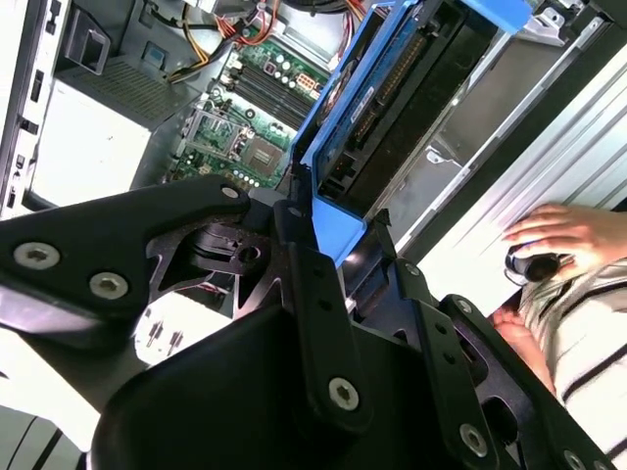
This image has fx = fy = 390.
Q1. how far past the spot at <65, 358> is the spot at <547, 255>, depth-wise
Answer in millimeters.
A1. 434 millimetres.

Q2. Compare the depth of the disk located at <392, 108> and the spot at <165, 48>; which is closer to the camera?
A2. The disk located at <392, 108>.

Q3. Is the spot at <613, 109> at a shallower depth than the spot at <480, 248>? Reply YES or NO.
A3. YES.

